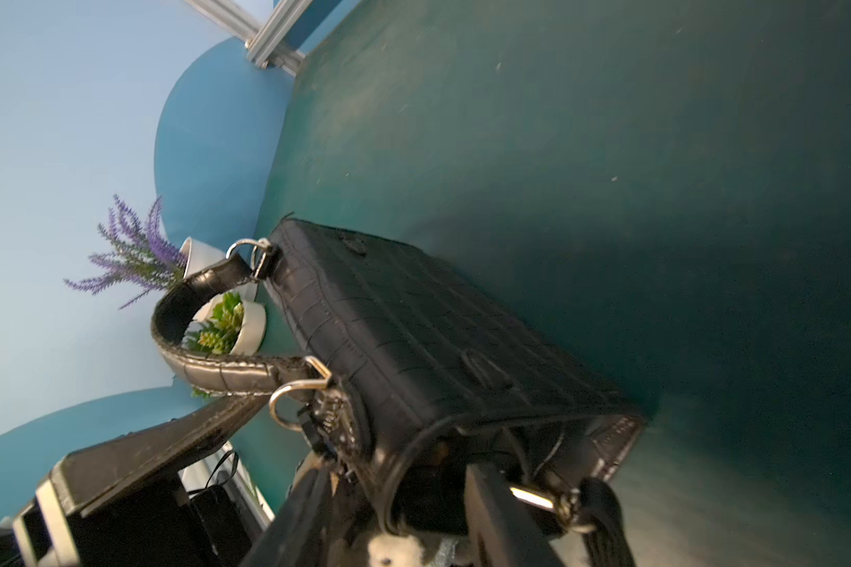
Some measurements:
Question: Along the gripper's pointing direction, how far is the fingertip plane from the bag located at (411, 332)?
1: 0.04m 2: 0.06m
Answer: 2

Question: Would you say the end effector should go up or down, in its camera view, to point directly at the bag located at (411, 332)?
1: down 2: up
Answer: 2

